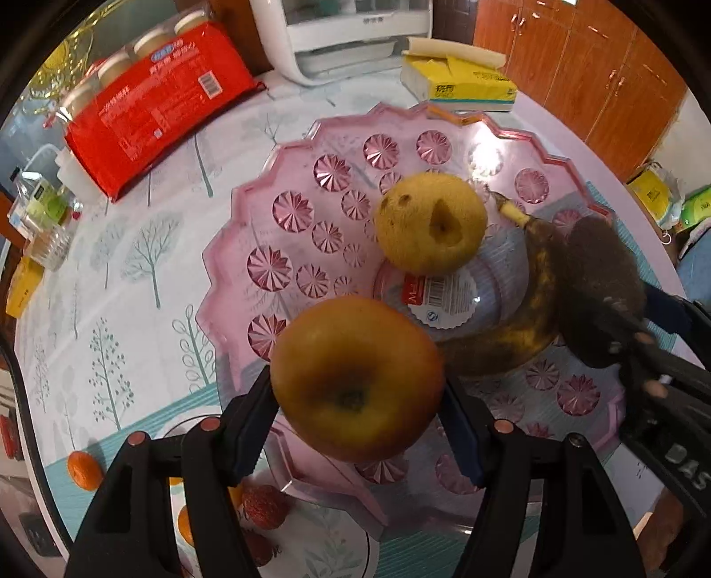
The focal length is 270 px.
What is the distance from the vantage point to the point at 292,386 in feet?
0.260

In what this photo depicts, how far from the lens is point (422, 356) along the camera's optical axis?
0.083 m

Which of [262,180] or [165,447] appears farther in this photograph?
[262,180]

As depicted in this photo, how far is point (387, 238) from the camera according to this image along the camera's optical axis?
0.525 ft

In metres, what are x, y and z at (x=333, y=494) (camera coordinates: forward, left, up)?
(0.091, 0.008, -0.078)

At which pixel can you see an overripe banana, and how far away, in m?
(529, 320), 0.136 m

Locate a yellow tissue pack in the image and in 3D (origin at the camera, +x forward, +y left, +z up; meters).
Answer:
(462,82), at (0.225, -0.128, 0.257)

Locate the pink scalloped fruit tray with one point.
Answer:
[267, 267]

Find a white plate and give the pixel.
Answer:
(320, 547)

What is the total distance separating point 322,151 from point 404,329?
0.150 m

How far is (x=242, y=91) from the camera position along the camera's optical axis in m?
0.294

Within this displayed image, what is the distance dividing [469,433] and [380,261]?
0.471 feet

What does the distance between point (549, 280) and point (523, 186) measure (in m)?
0.086

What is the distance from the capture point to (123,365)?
187mm

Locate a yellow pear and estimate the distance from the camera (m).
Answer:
[429,222], 0.148 m

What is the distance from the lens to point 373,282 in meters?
0.192

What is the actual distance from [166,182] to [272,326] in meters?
0.288

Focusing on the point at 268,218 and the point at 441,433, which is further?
the point at 268,218

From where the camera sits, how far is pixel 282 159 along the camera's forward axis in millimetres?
161

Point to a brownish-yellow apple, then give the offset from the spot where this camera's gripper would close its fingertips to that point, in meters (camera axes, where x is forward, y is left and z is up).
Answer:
(358, 378), offset (-0.052, -0.002, 0.012)

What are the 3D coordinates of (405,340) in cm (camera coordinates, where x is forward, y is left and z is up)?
(8.2, -1.6, -1.2)

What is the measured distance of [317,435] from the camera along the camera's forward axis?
8.1 cm
